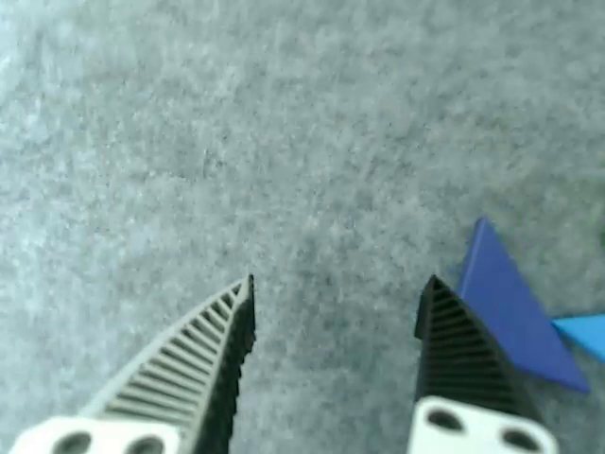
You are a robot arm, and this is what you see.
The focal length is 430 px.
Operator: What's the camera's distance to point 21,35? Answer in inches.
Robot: The camera is 7.5 inches from point 21,35.
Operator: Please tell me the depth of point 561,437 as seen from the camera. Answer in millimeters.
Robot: About 137 millimeters from the camera.
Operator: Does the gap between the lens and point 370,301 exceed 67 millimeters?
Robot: yes
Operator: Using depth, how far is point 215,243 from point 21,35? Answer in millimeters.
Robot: Roughly 132 millimeters in a straight line.
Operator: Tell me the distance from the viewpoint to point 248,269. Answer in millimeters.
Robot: 156 millimeters.
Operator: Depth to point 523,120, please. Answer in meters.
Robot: 0.159 meters.
